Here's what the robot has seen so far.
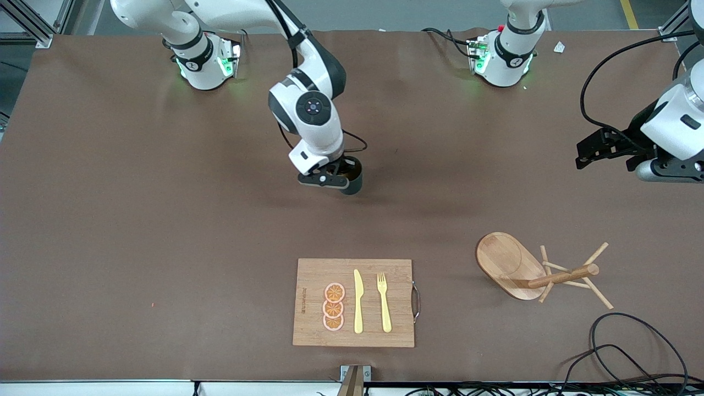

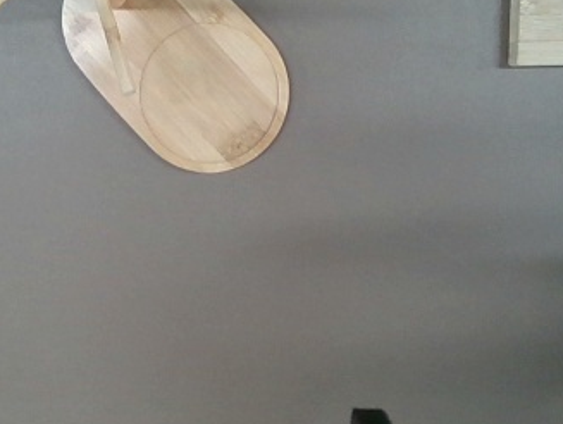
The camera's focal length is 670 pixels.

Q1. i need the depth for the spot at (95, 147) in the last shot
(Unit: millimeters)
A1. Looks like 576 millimeters.

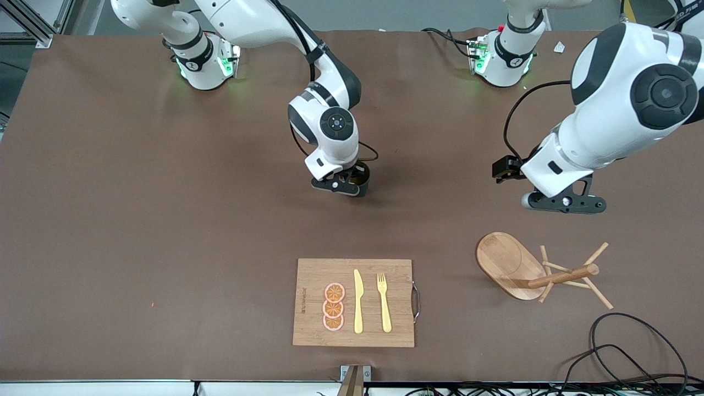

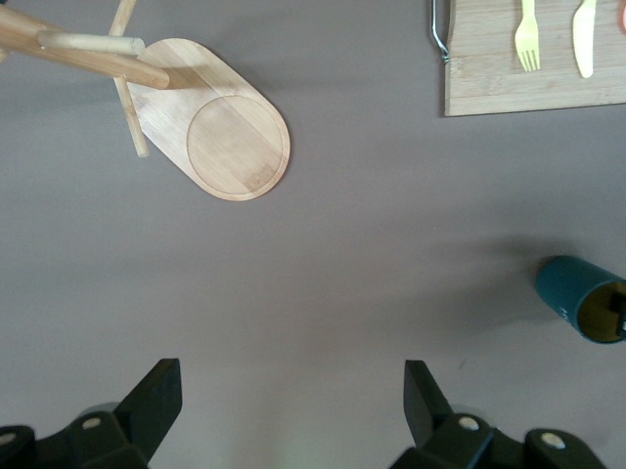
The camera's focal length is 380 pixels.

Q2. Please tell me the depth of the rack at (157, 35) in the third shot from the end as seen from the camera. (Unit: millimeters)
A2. 558 millimeters.

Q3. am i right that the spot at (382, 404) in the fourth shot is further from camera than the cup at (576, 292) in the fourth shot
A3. yes

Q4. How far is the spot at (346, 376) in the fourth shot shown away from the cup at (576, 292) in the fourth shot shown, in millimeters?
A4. Close to 329 millimeters.

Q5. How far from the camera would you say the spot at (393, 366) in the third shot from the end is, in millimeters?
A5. The camera is 651 millimeters from the spot at (393, 366) in the third shot from the end.

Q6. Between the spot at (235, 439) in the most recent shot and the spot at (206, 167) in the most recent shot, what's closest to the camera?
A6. The spot at (206, 167) in the most recent shot is nearer the lens.

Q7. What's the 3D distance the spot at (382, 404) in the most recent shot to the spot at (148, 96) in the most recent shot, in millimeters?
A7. Estimated: 548 millimeters.

